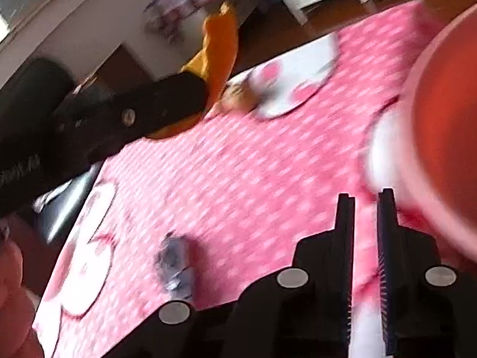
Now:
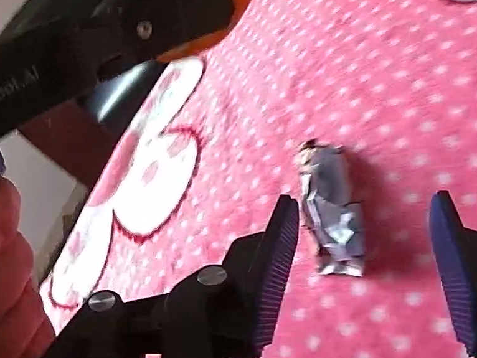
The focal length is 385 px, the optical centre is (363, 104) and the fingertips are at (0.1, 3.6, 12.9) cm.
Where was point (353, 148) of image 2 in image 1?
[195, 235]
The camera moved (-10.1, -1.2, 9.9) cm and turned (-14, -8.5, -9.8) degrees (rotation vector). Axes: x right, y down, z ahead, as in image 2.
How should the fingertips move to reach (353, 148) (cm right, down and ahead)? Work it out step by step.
Same point in image 1: (195, 235)
Lens distortion: too large to triangulate
Depth ≈ 22.6 cm
Right of the camera = (x - centre x) × depth / focal length = (353 - 363) × 22.6 / 385 = -0.6 cm
Down from the camera = (y - centre y) × depth / focal length = (148 - 104) × 22.6 / 385 = 2.6 cm
From the fingertips = (right, down, depth) - fingertips = (-0.6, 2.6, 22.6) - (0.1, 3.6, 12.9) = (-0.7, -1.0, 9.7) cm
If I closed now, would that point be between the fingertips? no
